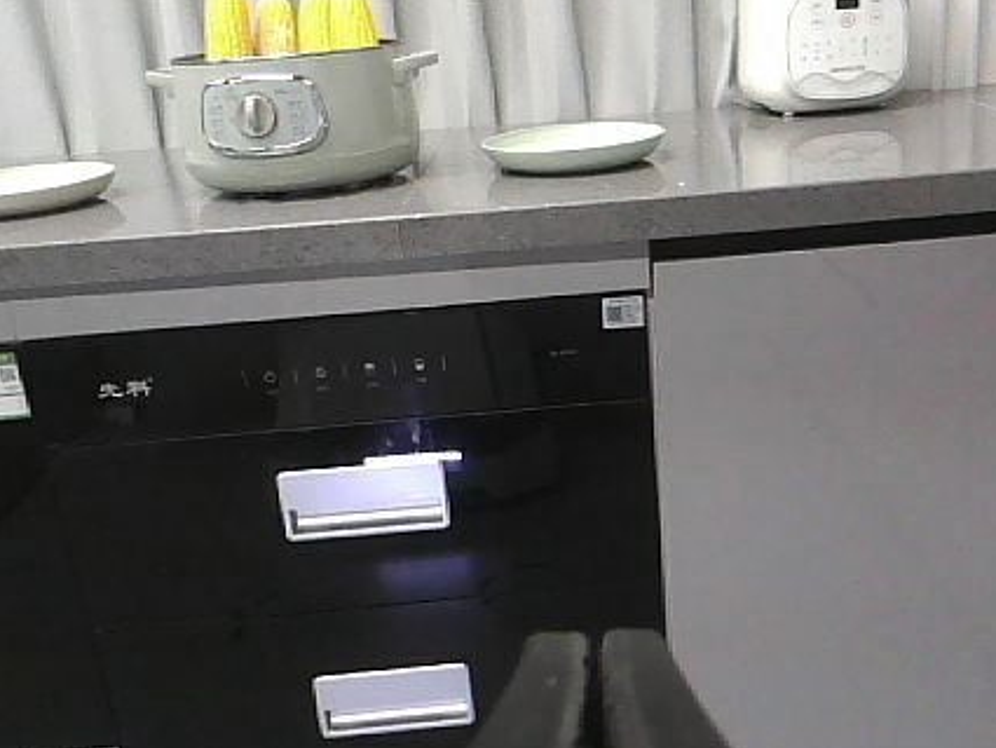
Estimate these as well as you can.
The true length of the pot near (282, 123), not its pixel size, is 23.2 cm.
